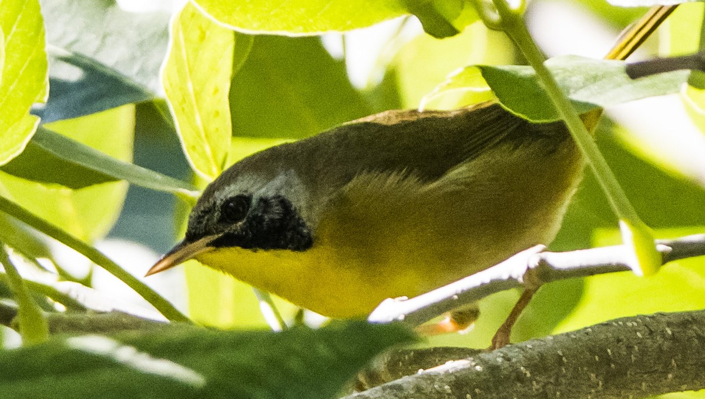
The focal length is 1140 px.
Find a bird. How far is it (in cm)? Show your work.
Location: (392, 204)
Edge pixels: (151, 268), (671, 10)
Size in the image = √((671 - 151)² + (268 - 10)²) = 580 px
Physical size ≈ 10.8 cm
Distance = focal length · physical size / size in the image = 1140 · 10.8 / 580 = 21.2 cm
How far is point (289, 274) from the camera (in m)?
0.209
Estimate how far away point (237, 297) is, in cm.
21.6
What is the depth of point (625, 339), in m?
0.141
